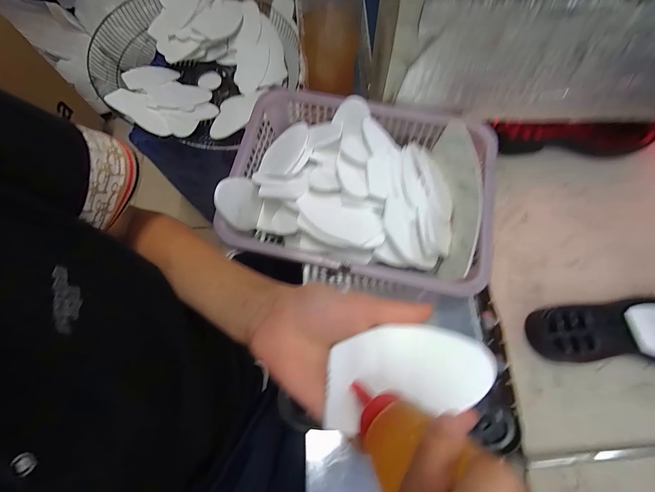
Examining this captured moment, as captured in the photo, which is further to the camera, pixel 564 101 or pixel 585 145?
pixel 585 145

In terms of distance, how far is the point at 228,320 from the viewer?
23.7cm

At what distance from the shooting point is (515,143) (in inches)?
19.03

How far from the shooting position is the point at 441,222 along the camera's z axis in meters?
0.40

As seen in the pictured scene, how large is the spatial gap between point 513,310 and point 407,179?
0.24 meters

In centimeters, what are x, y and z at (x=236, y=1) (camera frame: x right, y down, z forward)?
(-21.8, -58.6, 70.9)

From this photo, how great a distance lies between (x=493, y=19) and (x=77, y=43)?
1.57m

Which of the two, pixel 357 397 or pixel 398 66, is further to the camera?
pixel 398 66

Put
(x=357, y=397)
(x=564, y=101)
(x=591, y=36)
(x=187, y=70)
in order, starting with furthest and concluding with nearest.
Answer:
1. (x=187, y=70)
2. (x=564, y=101)
3. (x=591, y=36)
4. (x=357, y=397)

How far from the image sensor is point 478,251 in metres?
0.34

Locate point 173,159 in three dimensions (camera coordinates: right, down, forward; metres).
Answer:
(-0.411, -0.231, 0.791)

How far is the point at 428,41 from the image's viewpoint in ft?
1.06

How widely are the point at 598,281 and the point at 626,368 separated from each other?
11.7 cm

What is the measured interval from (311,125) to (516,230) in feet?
1.17

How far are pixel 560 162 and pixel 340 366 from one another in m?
0.52

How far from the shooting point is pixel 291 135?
0.44 metres

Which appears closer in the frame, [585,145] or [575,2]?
[575,2]

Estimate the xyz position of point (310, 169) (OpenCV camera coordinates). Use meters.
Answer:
(-0.023, -0.104, 0.404)

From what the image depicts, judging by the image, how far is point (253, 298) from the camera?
9.24 inches

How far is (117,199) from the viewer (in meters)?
0.26

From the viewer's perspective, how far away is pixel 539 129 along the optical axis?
1.526 ft

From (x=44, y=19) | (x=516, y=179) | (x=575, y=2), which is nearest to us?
(x=575, y=2)

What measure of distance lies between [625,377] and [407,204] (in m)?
0.37
